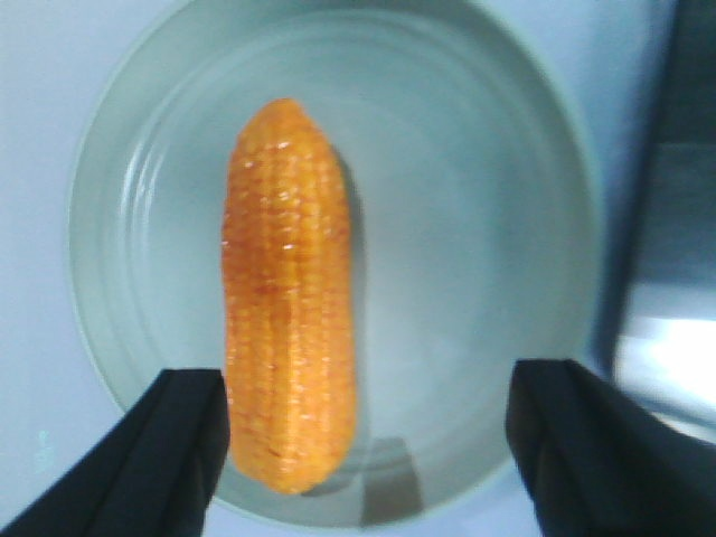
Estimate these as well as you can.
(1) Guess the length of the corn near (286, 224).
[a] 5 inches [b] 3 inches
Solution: [a]
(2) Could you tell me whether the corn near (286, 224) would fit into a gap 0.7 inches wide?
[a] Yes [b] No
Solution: [b]
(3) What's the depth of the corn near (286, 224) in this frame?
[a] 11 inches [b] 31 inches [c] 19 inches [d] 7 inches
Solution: [d]
